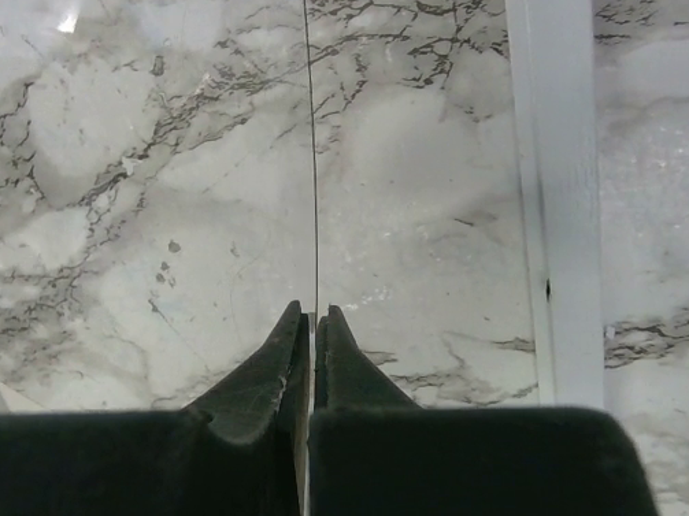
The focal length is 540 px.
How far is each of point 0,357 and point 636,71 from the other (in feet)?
1.077

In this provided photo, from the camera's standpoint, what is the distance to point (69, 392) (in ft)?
0.953

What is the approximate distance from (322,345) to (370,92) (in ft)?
0.312

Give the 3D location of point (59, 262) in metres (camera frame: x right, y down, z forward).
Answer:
(-0.133, 0.002, 0.250)

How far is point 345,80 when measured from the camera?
0.569 feet

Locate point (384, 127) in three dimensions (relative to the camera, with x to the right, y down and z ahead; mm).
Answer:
(13, -43, 176)

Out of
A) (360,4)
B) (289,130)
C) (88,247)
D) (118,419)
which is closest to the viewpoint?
(118,419)

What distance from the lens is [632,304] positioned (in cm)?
17.7

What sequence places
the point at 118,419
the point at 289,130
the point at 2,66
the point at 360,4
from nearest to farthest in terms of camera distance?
1. the point at 118,419
2. the point at 360,4
3. the point at 289,130
4. the point at 2,66

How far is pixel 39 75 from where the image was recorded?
0.209m

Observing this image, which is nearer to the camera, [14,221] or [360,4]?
[360,4]

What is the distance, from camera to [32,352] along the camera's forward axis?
28.5cm

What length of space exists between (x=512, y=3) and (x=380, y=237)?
0.086 metres

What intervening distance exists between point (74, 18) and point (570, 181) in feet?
0.602

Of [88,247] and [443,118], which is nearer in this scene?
[443,118]

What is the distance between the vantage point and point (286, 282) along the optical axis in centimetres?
21.5

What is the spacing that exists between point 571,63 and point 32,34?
0.194 meters

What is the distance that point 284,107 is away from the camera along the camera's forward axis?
18.4 centimetres

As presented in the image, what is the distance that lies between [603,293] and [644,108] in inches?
2.38

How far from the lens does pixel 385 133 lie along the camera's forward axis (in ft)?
0.581

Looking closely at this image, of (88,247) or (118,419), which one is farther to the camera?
(88,247)

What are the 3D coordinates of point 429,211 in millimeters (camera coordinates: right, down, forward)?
(29, -16, 184)

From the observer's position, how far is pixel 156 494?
32 millimetres
